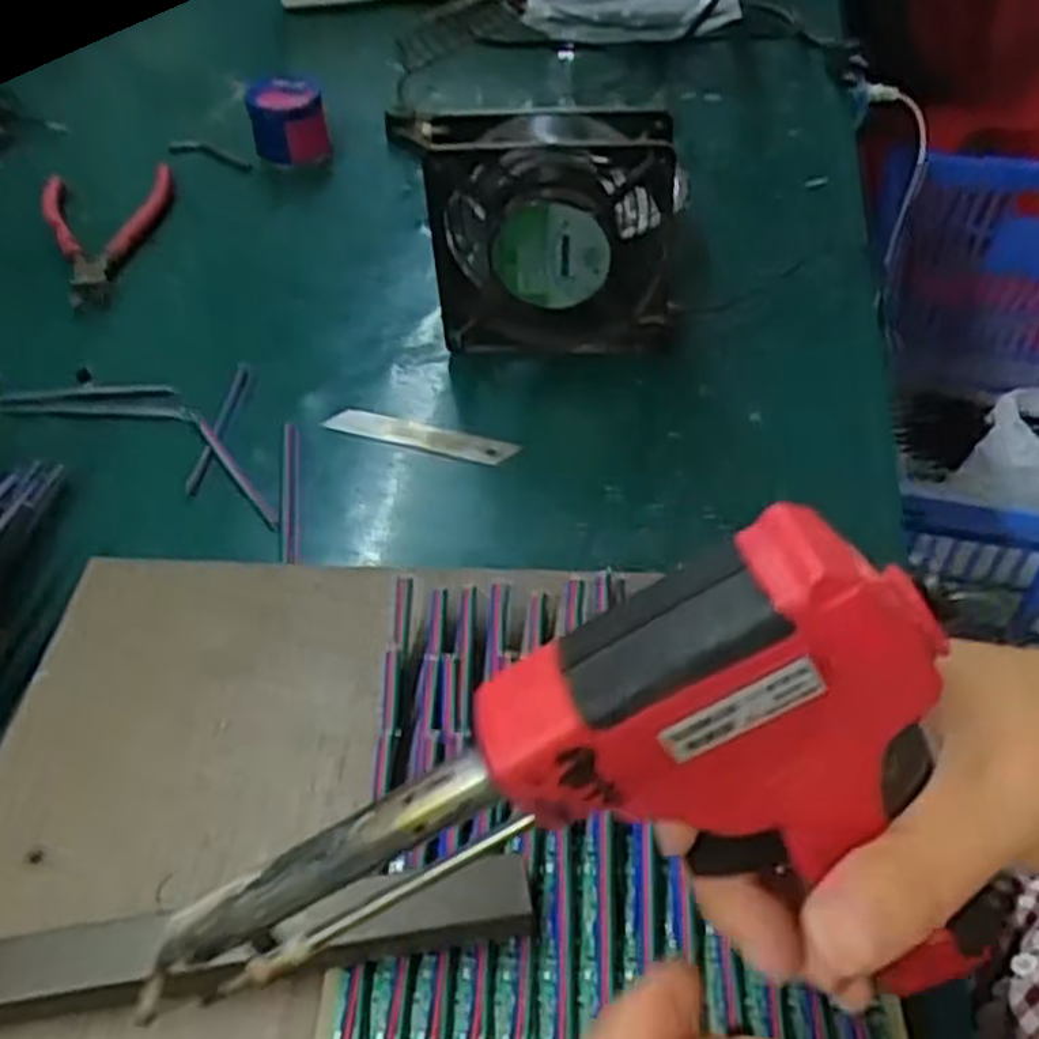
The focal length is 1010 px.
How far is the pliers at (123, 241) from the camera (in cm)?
65.2
